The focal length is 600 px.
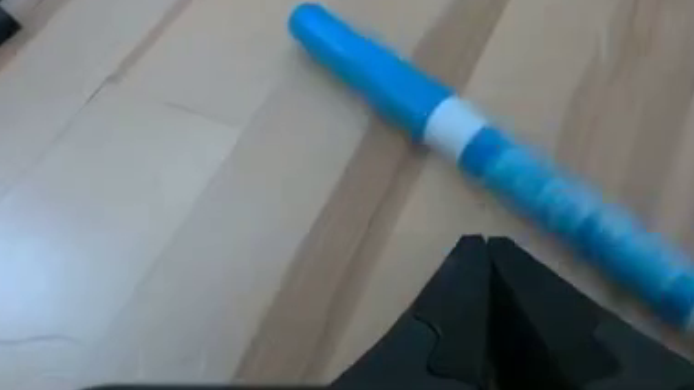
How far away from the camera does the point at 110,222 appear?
125 millimetres

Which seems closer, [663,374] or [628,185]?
[663,374]

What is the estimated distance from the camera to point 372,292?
105 millimetres

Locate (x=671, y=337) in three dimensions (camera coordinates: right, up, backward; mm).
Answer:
(51, -23, -89)

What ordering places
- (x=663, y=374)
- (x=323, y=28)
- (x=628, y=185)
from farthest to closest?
(x=323, y=28), (x=628, y=185), (x=663, y=374)

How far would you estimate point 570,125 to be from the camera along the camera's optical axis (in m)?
0.11

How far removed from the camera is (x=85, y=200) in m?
0.13

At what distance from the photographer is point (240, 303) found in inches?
4.34

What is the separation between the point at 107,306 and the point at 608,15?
11.6 centimetres

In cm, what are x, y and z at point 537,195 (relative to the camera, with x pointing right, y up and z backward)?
(3.2, 0.0, -9.8)

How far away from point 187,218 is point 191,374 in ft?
0.10

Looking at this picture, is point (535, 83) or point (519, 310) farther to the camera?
point (535, 83)

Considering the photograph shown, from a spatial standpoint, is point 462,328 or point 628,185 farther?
point 628,185

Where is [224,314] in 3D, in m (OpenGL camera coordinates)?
(-0.021, -0.021, -0.110)

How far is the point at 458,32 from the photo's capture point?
0.13m

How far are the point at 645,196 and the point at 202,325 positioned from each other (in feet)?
0.27

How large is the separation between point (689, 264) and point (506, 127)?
4.2 centimetres

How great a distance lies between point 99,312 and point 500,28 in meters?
0.10

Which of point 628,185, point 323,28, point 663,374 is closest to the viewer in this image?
point 663,374

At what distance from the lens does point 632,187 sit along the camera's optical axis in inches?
4.00

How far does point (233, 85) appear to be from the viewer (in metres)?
0.14

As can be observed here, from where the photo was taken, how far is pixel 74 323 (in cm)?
11.6
